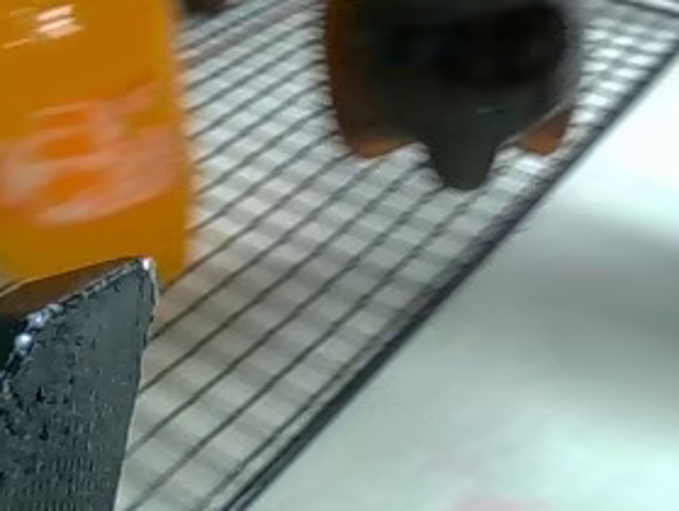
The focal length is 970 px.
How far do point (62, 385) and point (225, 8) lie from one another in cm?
36.6

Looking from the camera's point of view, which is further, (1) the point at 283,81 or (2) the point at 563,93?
(1) the point at 283,81

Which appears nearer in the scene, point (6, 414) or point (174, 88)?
point (6, 414)

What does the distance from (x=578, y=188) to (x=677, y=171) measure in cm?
3.6

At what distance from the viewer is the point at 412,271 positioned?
275mm

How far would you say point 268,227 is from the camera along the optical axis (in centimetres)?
29.5

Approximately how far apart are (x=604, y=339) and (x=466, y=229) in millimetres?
59

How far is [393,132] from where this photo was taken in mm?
210

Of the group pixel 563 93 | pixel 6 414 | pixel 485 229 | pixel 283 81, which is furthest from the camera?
pixel 283 81

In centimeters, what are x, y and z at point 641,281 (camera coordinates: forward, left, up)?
(26.5, -8.4, -0.7)

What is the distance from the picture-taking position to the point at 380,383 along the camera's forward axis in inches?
9.50

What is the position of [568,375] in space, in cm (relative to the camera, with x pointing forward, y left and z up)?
(23.9, -5.7, -3.0)

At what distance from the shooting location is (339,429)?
0.231m

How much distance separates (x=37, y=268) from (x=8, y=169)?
3.2cm

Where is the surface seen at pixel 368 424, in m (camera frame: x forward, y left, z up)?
(0.232, -0.007, -0.040)

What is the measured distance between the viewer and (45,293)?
8.5 centimetres

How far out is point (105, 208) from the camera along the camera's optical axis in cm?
24.6

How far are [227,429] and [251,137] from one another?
0.133 m

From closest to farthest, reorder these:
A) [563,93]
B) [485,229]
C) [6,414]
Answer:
[6,414] → [563,93] → [485,229]

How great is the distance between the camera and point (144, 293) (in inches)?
4.05

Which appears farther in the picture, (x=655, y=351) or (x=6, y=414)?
(x=655, y=351)

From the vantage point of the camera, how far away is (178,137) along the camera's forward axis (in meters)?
0.251
